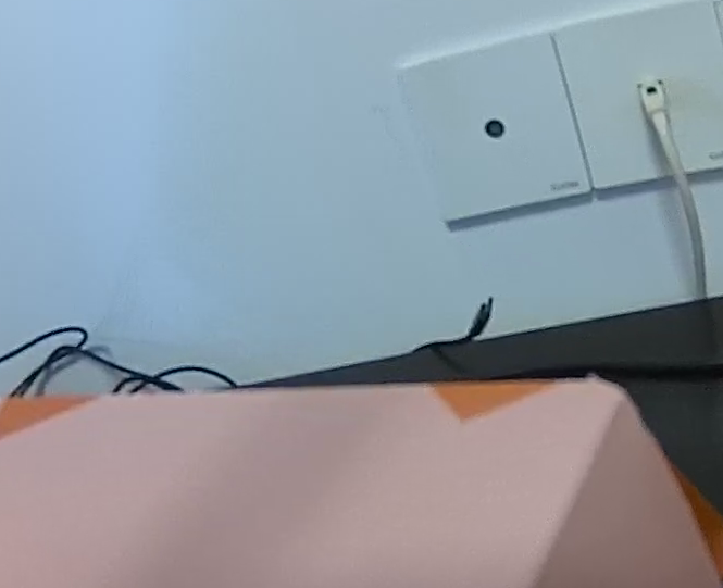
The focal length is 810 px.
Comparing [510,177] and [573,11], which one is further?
[510,177]

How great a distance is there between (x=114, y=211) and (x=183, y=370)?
11.7 cm

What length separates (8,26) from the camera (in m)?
0.49

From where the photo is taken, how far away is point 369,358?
0.50 m

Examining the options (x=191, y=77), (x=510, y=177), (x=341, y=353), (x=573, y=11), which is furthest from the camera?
(x=341, y=353)

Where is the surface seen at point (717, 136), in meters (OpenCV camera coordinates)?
(0.182, -0.086, 0.385)

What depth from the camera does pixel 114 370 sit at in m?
0.57

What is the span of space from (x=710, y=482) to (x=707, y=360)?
0.264 ft

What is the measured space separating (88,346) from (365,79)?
11.35 inches

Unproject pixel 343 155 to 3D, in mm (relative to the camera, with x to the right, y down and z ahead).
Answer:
(-11, -79, 458)

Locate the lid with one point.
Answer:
(309, 543)

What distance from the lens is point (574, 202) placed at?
43.0 centimetres

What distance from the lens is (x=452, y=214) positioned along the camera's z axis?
0.45 meters

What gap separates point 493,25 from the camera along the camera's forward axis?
1.327 feet

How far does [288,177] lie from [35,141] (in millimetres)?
190

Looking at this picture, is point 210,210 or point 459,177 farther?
point 210,210

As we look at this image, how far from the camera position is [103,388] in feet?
1.91

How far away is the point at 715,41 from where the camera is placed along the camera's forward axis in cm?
36.7
